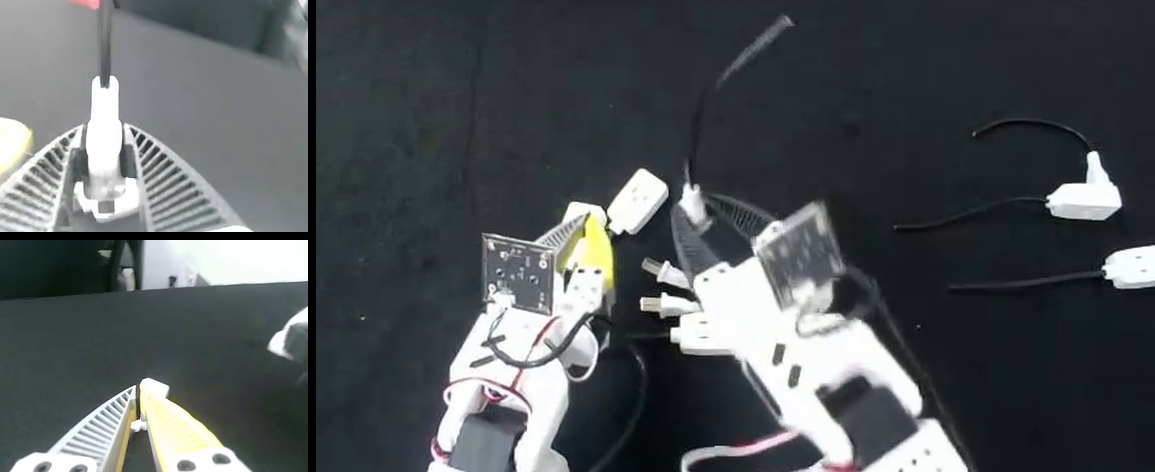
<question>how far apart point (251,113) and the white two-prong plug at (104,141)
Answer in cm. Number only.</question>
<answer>29.3</answer>
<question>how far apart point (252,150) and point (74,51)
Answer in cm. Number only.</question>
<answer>26.5</answer>
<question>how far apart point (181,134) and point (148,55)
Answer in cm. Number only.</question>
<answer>15.2</answer>
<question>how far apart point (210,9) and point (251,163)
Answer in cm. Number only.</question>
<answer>33.3</answer>
